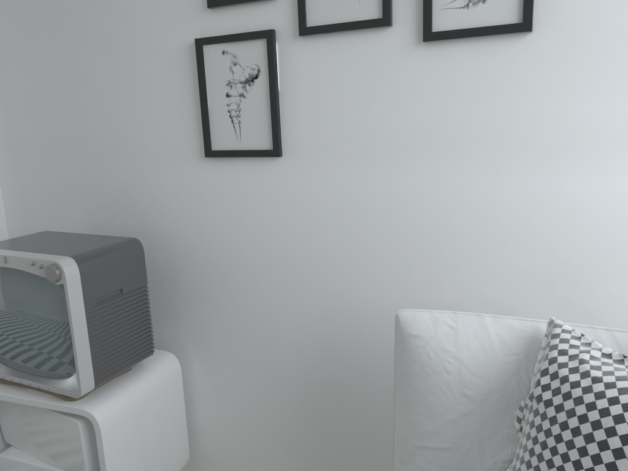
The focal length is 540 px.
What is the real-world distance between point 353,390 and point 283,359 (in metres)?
0.22

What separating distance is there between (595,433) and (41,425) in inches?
52.5

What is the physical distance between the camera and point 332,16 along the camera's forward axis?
4.09ft

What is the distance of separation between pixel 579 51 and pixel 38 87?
1.54m

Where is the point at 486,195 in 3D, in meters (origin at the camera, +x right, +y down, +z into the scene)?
(0.38, -0.09, 1.19)

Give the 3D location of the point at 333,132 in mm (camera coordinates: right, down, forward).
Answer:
(47, -250, 1316)

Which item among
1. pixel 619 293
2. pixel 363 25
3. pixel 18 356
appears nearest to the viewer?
pixel 619 293

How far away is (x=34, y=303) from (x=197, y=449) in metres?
0.73

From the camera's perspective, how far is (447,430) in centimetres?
100

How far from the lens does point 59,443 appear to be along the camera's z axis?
141cm

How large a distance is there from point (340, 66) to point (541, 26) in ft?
1.43

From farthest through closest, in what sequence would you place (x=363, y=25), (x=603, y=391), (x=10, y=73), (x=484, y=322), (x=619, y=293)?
(x=10, y=73), (x=363, y=25), (x=619, y=293), (x=484, y=322), (x=603, y=391)

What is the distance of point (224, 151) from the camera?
1.44 m

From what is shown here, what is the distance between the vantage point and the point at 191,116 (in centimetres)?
149

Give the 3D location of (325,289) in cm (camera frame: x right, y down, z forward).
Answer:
(3, 14, 141)

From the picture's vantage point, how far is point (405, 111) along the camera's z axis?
1.23 m

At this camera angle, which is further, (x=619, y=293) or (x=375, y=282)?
(x=375, y=282)

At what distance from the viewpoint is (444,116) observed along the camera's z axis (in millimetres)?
1194

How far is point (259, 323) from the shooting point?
153cm

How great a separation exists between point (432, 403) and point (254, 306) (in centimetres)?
65

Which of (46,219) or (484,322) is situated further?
(46,219)

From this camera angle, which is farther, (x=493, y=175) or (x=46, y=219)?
(x=46, y=219)

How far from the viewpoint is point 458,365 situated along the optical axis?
1.00 meters
